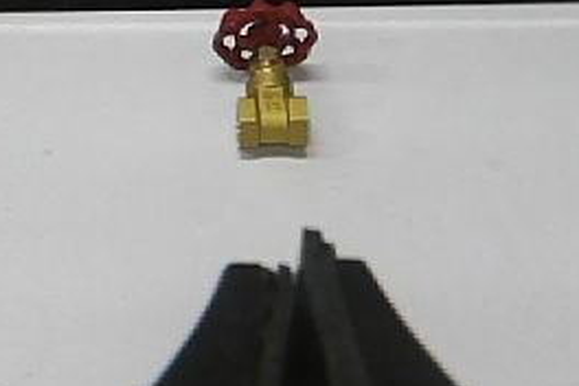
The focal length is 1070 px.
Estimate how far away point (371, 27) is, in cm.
59.7
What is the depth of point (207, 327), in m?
0.105
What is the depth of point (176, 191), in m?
0.489
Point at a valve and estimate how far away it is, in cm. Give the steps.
Position in the image: (268, 36)
Edge pixels: (265, 1), (265, 145)
Size in pixels = 145 - 1 = 144 px
Actual size ≈ 7.1 cm
Distance from the camera = focal length * actual size / size in pixels = 1070 * 7.1 / 144 = 52.8 cm
